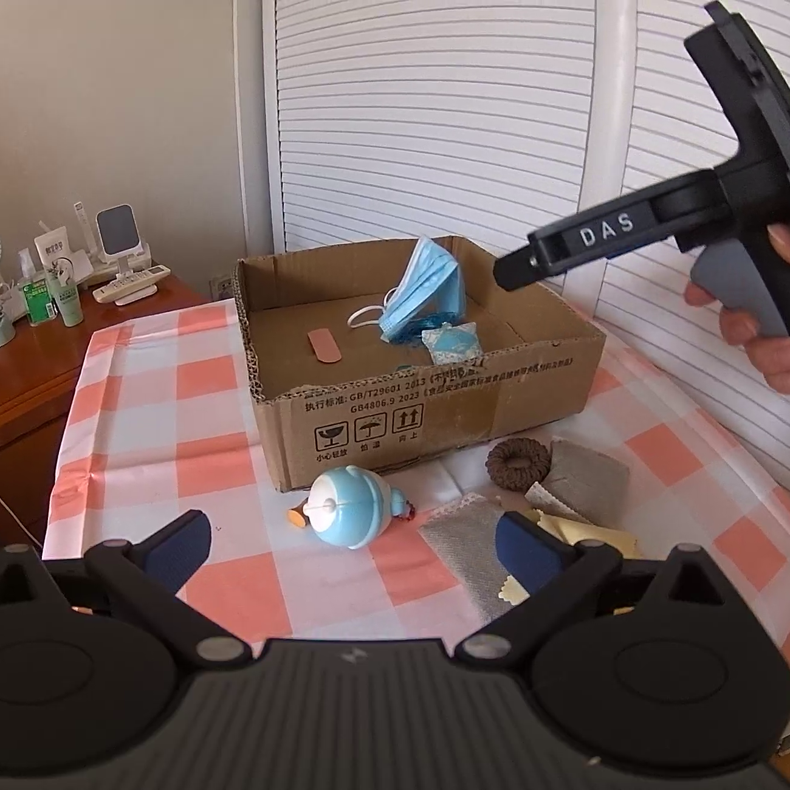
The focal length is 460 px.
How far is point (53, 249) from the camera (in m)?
0.53
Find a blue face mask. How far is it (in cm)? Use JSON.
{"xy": [431, 281], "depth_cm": 37.4}
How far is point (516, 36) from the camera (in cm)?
42.5
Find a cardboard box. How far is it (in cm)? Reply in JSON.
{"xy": [363, 409], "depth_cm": 26.4}
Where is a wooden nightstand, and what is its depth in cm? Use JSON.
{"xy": [9, 398], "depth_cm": 46.7}
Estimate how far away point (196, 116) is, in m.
0.80
